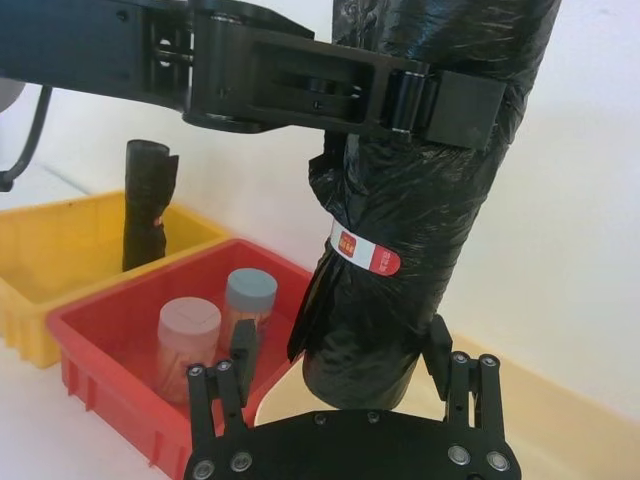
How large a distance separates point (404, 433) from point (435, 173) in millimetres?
74

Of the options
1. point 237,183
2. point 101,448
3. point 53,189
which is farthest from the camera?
point 53,189

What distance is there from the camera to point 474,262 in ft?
1.303

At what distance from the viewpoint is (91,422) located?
1.019 ft

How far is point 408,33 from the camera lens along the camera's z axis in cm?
10.6

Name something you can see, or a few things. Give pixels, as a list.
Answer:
- red-and-white label band (365, 253)

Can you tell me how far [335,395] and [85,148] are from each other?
0.649 m

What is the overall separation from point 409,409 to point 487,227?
203 millimetres

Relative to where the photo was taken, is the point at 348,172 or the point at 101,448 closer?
the point at 348,172

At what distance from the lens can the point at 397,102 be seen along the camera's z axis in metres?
0.095

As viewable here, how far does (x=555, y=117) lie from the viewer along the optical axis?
13.18 inches

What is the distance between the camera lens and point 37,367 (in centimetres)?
34.1

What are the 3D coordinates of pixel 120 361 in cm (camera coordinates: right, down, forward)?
(-18.6, 11.4, 36.4)

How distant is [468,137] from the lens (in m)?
0.110

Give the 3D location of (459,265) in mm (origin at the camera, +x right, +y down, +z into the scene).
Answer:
(143, 27, 405)

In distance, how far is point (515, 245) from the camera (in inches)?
14.77

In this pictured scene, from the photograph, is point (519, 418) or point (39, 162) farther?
point (39, 162)

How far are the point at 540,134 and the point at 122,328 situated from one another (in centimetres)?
41.9
